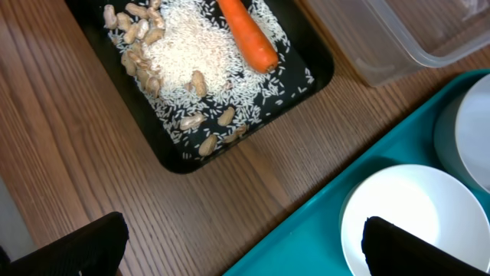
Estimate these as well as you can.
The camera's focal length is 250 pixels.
Question: Are you pointing at the black tray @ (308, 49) closely enough that the miss is under 4 cm?
Answer: nope

Question: how much up/down does the arm need to go, in the gripper's frame, to face the carrot straight on
In cm, please. No need to be exact. Reply in plain English.
Answer: About 5 cm up.

Question: How far in the gripper's pointing direction does the black tray lie beyond the fingertips (cm)? No need to be exact. Reply in plain English.
Answer: About 20 cm, forward only.

Question: What is the remaining forward travel for the fingers to reach the white bowl @ (410, 195) (cm)? No need to be exact. Reply in plain English.
Answer: Around 10 cm forward.

Question: Is the white bowl @ (410, 195) left or right of the gripper, and by how much (cm)? No need to be exact. Reply in plain English.
Answer: Probably 15 cm to the right.

